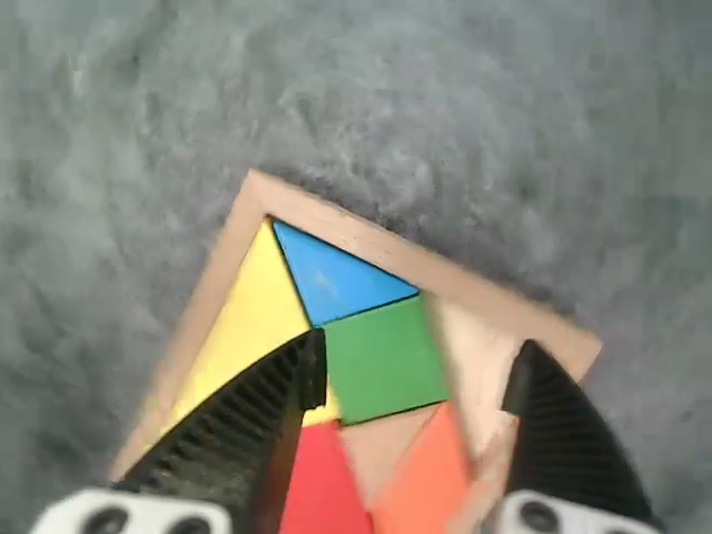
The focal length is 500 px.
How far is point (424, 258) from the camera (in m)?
0.156
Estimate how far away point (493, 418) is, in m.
0.171
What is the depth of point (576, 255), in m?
0.159
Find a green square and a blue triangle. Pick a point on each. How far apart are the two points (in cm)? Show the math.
Green square: pixel (382, 350), depth ≈ 16.1 cm
Blue triangle: pixel (339, 286), depth ≈ 15.8 cm
Offset in the image plane ≈ 2.5 cm
Depth offset = 16.1 - 15.8 = 0.3 cm
Straight-line distance = √(offset in the image plane² + depth offset²) = √(2.5² + 0.3²) = 2.5 cm
